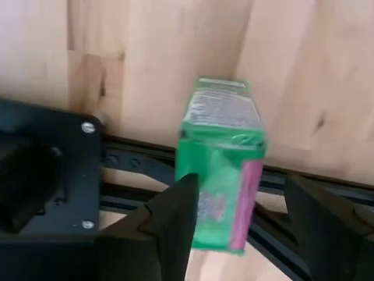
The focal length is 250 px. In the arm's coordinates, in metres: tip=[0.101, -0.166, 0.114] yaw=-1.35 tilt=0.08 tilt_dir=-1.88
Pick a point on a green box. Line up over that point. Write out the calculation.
Green box: pixel (218, 152)
Where the gripper would land: (241, 179)
Error right in the picture ≈ -0.010 m
Error up in the picture ≈ 0.014 m
Picture right, in the arm's axes = (cos(yaw), sin(yaw)) = (cos(-1.35), sin(-1.35)) = (0.219, -0.976)
Picture up, in the arm's axes = (-sin(yaw), cos(yaw)) = (0.976, 0.219)
Move = error right · picture right + error up · picture up = -0.010 · (0.219, -0.976) + 0.014 · (0.976, 0.219) = (0.011, 0.013) m
New position = tip + move = (0.101, -0.166) + (0.011, 0.013) = (0.112, -0.153) m
Length of the move = √(0.011² + 0.013²) = 0.017 m
Lined up before the move (within 0.02 m)? 0.017 < 0.02, so yes
